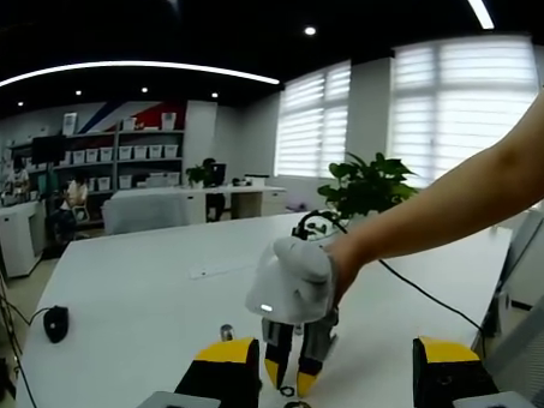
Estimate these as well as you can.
(1) Measured from the camera, is the surface at 365,258 farther than the surface at 288,115? Return a boolean.
Solution: false
(2) How distant is the surface at 281,285 from the surface at 288,115 in centimeters? Just the number.
Solution: 435.4
(3) How far is the surface at 428,303 from me, looking through this camera in centimeters? Just the number.
Solution: 46.4
(4) Looking at this photo, what's the depth of the surface at 223,271 in centimeters? Just the number.
Solution: 66.7
(5) For the surface at 281,285 and the surface at 402,79, whose distance to the camera is larger?
Solution: surface at 402,79
